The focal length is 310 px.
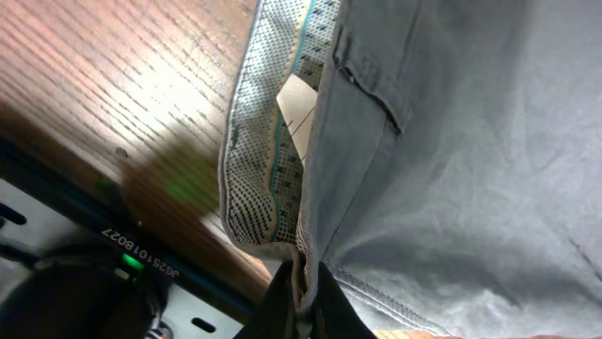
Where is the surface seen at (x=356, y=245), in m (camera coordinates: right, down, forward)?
(0.031, 0.044, 0.177)

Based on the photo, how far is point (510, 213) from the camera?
0.200 metres

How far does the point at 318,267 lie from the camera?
0.086 m

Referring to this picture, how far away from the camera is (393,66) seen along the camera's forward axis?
154mm

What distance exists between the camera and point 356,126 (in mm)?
156

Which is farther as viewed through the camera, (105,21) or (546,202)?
(546,202)

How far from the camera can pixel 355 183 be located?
165 mm

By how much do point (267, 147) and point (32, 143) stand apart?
12.1 centimetres

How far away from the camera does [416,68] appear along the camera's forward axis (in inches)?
6.22

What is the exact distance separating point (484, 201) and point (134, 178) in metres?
0.210

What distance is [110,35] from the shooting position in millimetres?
139

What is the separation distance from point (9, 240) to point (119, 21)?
0.114 metres

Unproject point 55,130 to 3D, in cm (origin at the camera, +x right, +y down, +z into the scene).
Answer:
(-12.5, -2.0, 15.3)

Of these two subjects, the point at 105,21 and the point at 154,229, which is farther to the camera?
the point at 154,229

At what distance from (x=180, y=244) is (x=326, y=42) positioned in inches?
5.61

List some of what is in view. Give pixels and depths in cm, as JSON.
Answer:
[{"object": "grey cloth", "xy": [469, 169], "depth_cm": 18.3}]

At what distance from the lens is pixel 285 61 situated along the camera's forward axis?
0.144 m

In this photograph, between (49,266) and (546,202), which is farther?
(546,202)
